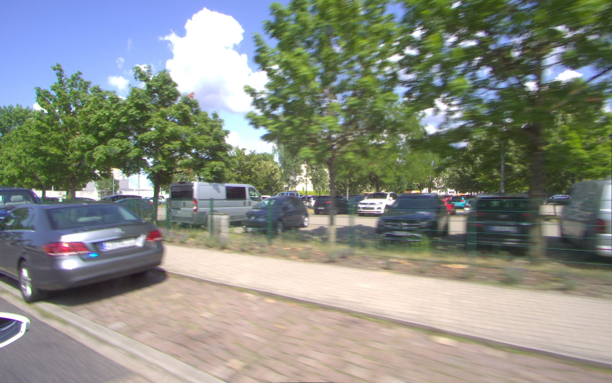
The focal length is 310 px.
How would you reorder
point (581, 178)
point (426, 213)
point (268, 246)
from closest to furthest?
1. point (426, 213)
2. point (268, 246)
3. point (581, 178)

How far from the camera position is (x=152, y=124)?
12.8 meters

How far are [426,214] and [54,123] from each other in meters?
22.6

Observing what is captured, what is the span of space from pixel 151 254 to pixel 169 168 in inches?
430

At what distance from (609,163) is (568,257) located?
10.6 meters

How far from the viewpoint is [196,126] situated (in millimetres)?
14177

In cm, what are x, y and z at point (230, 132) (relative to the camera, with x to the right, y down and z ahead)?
(-393, -321, 1615)

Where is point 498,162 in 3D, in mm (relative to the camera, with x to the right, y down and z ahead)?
(5568, -981, 9098)

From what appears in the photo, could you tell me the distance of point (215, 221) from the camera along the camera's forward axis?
36.1 feet

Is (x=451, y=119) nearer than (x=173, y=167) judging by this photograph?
Yes

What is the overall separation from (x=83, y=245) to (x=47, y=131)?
56.6ft

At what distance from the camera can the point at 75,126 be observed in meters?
17.8

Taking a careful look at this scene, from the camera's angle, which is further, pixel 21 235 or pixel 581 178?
pixel 581 178

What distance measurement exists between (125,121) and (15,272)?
9.04 meters

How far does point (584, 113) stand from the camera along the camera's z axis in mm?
7267

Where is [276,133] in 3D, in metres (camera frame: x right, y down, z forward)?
(-0.79, -1.60, 8.16)

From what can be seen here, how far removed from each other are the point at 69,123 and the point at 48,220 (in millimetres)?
18801

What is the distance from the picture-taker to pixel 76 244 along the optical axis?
4.56m

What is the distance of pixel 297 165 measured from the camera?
2478cm

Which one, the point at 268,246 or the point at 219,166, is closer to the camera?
the point at 268,246

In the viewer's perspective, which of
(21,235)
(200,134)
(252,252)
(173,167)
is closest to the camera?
(21,235)

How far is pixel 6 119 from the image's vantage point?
3748cm

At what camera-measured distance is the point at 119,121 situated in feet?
41.6
